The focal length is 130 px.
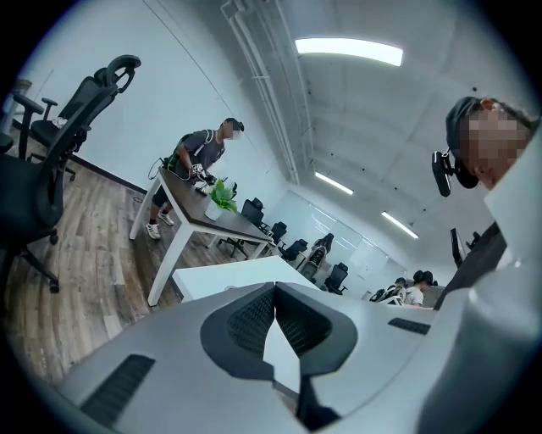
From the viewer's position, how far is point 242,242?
2.574 m

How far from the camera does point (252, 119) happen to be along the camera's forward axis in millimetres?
2483

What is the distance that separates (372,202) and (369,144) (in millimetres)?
2179

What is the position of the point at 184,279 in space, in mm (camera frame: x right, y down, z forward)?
(-189, 129, 225)

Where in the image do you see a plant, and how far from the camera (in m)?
[223, 196], 0.708 m

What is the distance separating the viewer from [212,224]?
26.74 inches

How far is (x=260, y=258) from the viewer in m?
0.703

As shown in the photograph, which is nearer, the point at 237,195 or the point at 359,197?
the point at 237,195

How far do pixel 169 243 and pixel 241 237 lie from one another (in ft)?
3.347

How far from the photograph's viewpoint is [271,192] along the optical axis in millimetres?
4667

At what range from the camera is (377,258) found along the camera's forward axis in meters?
3.424

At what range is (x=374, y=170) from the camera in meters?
2.928

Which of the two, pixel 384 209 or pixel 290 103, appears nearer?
pixel 290 103

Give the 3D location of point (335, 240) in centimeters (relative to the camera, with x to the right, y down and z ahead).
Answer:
(209.7, 73.2, 403.3)

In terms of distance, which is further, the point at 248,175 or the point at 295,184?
the point at 295,184

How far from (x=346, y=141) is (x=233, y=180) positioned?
3.179m

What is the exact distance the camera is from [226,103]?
1.863 m

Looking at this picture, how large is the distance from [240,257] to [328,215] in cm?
335.2
